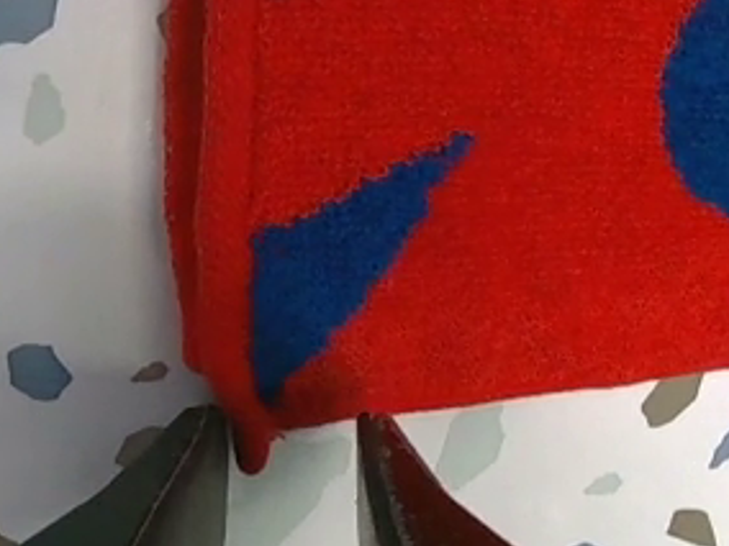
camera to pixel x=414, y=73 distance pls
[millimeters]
137 mm
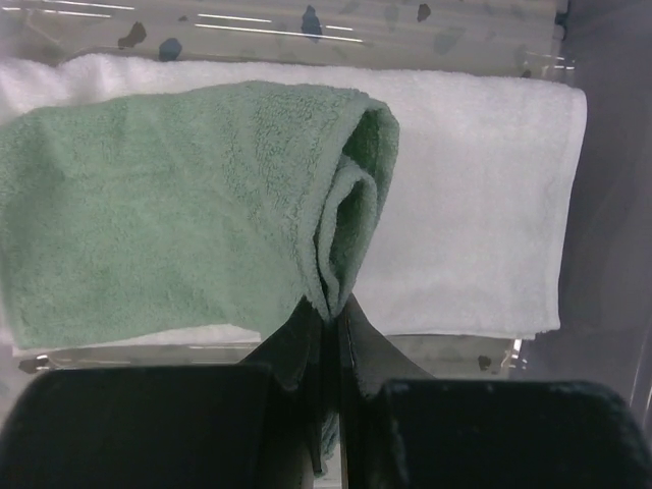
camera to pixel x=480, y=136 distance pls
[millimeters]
240 mm
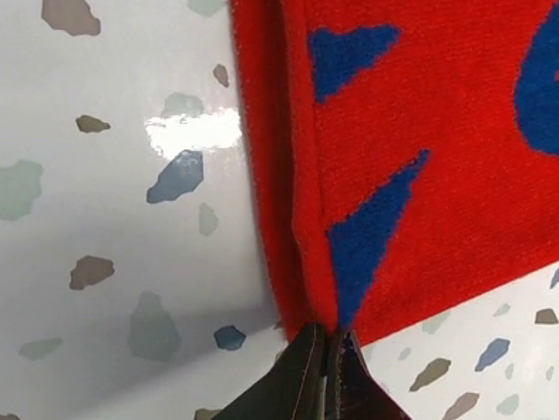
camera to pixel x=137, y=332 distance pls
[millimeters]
143 mm
